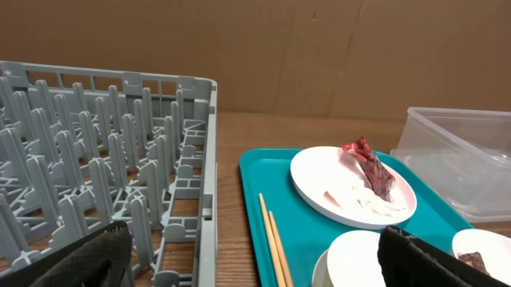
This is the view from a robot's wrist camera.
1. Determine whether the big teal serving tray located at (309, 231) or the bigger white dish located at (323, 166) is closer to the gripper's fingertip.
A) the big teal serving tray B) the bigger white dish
A
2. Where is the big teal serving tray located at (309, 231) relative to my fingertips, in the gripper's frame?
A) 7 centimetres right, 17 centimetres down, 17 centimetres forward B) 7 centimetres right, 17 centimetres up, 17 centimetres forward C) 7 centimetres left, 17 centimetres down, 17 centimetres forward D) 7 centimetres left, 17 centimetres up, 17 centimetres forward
A
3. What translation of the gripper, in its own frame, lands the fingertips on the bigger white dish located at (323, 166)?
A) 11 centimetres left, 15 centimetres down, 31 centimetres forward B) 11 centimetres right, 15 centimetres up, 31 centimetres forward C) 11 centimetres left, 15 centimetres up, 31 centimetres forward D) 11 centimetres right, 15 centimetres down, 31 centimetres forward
D
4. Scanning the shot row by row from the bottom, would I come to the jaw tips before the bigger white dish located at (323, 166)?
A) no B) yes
B
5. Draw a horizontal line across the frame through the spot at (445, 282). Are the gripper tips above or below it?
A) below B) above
B
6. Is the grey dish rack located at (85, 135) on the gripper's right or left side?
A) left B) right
A
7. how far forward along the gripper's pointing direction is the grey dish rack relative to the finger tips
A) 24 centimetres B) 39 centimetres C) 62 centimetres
A
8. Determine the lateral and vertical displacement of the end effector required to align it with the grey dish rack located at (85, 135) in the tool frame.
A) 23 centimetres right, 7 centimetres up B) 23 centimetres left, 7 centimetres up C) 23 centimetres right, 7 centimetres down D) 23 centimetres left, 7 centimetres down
D
